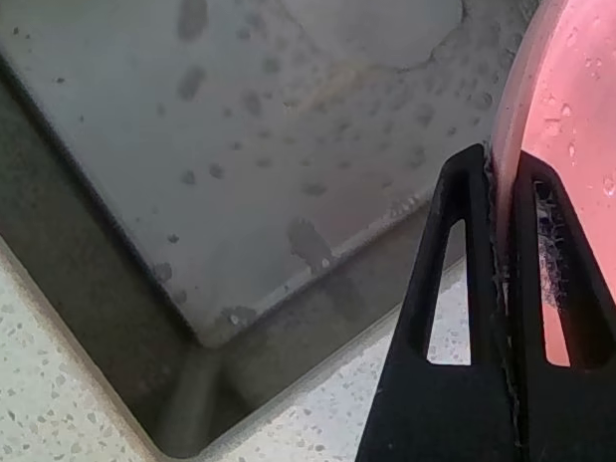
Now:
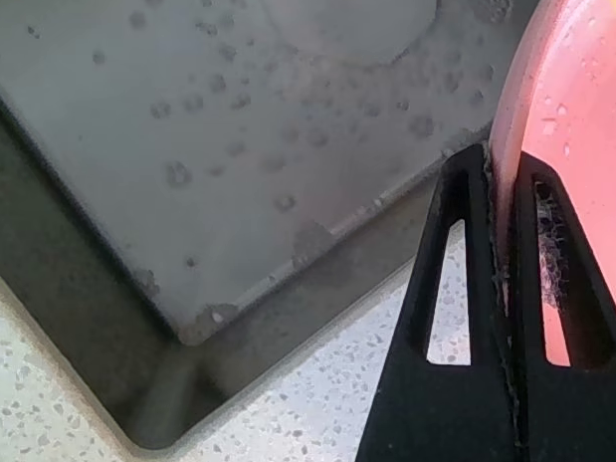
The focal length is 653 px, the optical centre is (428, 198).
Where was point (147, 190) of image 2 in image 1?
[173, 193]
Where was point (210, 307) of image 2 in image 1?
[228, 310]
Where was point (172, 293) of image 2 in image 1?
[195, 295]
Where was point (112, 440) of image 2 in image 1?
[142, 449]
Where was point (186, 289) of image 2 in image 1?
[207, 292]
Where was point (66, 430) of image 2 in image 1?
[98, 439]
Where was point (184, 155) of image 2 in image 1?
[210, 160]
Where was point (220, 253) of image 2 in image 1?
[242, 257]
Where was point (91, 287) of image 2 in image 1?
[118, 290]
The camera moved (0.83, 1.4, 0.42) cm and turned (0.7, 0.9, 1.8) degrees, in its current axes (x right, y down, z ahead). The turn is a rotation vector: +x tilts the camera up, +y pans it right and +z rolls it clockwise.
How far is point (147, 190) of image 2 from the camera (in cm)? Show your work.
In image 1: (173, 193)
Lens distortion: small
Without the rotation = (173, 193) rotated by (-0.7, -0.9, -1.8) degrees = (161, 209)
Parallax in y = 209 - 190 = 19 px
Pixels from centre = 209 - 198 = 11 px
Depth = (focal length × move down - pixels from centre × move ahead) / parallax = (653 × 1.4 - 11 × 0.42) / 19 = (914.2 - 4.62) / 19 = 909.58 / 19 = 47.9 cm
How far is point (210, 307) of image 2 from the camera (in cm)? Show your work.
In image 1: (228, 310)
Lens distortion: small
Without the rotation = (228, 310) rotated by (-0.7, -0.9, -1.8) degrees = (220, 325)
Parallax in y = 325 - 307 = 18 px
Pixels from centre = 325 - 198 = 127 px
Depth = (focal length × move down - pixels from centre × move ahead) / parallax = (653 × 1.4 - 127 × 0.42) / 18 = (914.2 - 53.34) / 18 = 860.86 / 18 = 47.8 cm
